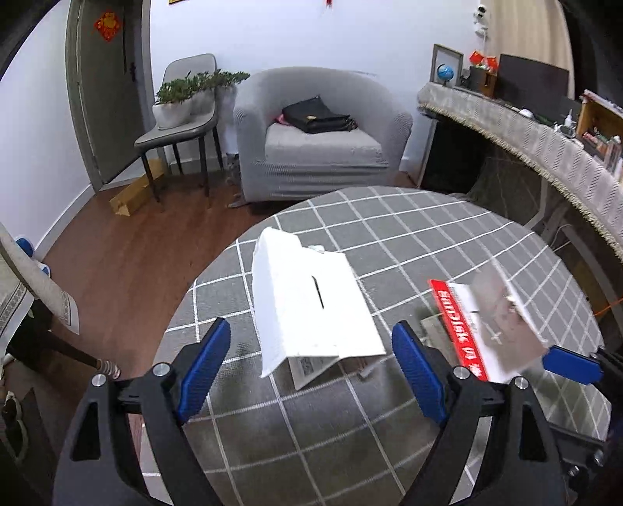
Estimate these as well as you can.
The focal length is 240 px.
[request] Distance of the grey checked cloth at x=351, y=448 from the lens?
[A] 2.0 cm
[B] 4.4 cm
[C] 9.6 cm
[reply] C
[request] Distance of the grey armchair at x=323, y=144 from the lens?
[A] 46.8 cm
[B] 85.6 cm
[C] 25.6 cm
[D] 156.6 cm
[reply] B
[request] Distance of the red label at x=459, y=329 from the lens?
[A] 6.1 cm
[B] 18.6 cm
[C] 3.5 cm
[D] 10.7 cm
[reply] D
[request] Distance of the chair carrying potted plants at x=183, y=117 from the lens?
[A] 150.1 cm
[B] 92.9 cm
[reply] B
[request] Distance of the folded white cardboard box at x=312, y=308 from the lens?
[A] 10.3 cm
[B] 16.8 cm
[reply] A
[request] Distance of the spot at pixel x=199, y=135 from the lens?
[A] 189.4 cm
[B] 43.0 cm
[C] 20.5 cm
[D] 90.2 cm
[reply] D
